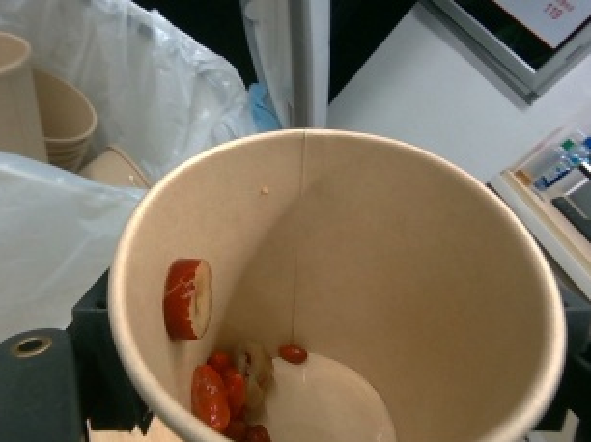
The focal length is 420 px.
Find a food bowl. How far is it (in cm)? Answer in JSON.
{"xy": [379, 267], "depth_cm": 11.9}
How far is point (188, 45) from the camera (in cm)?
29.0
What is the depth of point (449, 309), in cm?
9.5
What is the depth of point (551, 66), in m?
1.205
